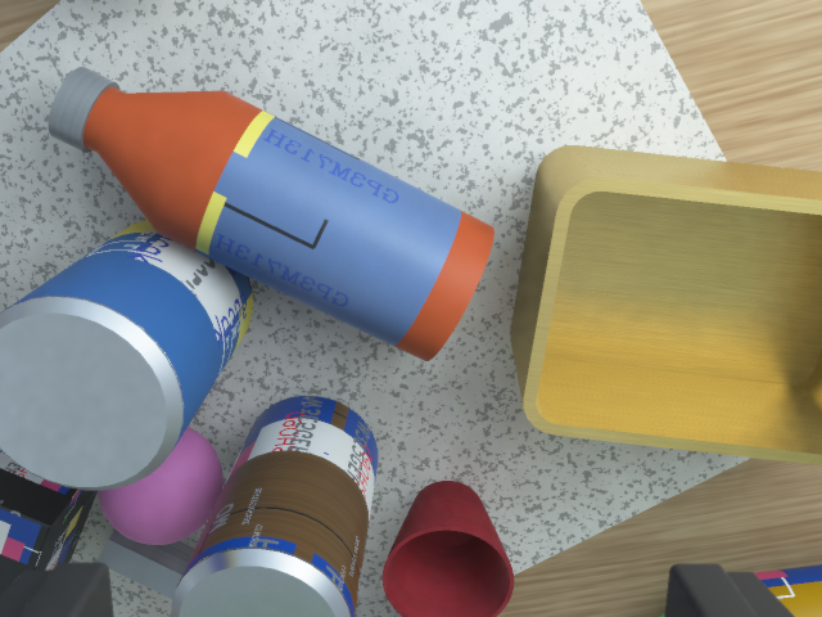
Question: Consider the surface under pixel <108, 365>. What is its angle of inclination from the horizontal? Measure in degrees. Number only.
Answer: 0

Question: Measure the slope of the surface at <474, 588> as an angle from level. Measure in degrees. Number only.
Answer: 78

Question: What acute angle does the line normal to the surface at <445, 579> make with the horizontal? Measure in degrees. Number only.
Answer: 13

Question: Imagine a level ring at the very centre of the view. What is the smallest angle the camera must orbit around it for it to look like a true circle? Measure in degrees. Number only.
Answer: 21

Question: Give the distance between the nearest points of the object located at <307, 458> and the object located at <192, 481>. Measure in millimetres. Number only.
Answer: 7

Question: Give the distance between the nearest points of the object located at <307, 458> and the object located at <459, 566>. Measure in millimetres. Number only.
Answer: 13

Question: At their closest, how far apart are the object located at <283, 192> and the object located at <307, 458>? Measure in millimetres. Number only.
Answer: 53

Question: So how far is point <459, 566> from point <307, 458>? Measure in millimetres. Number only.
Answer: 116

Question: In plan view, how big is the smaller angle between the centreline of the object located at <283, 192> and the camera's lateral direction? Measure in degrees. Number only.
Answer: 27

